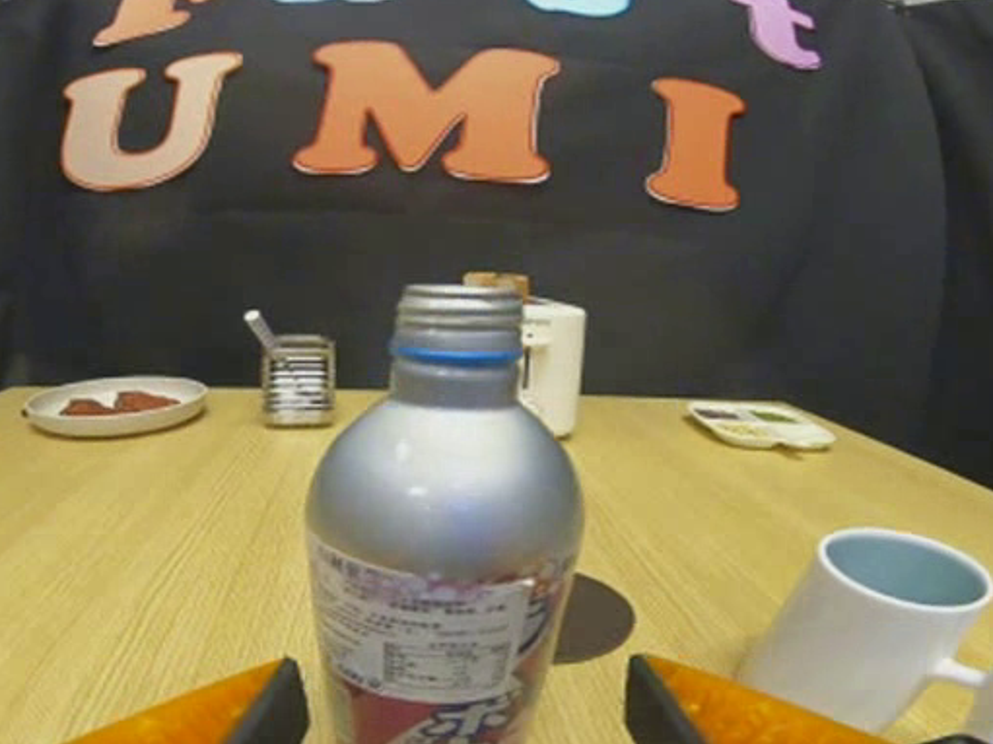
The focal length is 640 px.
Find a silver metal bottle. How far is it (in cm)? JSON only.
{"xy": [444, 552], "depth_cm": 12.9}
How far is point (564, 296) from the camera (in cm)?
75.1
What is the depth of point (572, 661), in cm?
24.4
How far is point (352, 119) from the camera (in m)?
0.661
